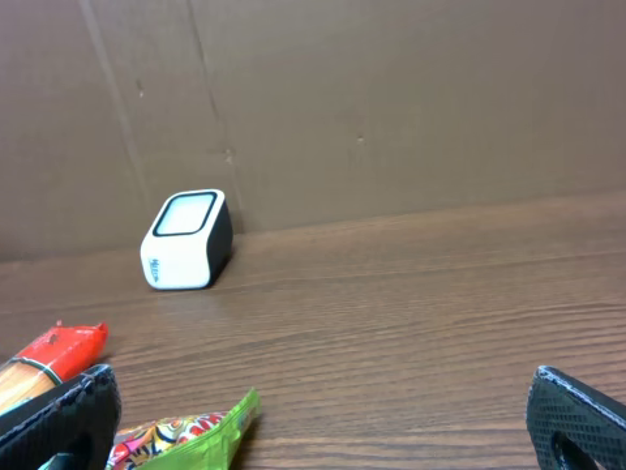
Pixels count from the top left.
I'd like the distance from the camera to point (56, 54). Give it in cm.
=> around 57.8 cm
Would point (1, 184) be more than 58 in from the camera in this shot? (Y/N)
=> N
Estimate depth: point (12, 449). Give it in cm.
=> around 6.5 cm
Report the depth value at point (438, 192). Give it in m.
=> around 0.609 m
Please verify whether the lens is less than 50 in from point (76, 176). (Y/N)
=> Y
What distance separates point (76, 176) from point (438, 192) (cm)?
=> around 54.7 cm
